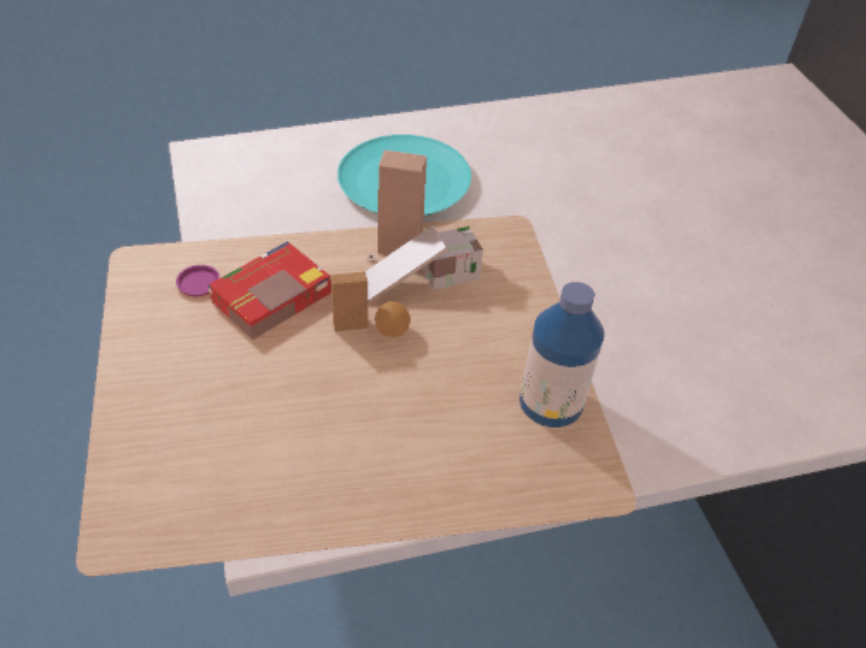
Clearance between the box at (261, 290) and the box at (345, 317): 4 cm
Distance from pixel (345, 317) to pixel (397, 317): 6 cm
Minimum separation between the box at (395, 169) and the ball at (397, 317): 10 cm
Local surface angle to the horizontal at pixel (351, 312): 90 degrees
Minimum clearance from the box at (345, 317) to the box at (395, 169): 11 cm
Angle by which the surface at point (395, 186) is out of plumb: 0 degrees
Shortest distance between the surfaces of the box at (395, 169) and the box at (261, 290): 9 cm
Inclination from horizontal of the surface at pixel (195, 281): 1 degree
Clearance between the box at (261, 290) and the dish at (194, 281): 1 cm
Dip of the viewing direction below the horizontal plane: 46 degrees
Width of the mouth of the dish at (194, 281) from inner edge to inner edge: 5 cm
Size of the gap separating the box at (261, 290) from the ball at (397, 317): 7 cm
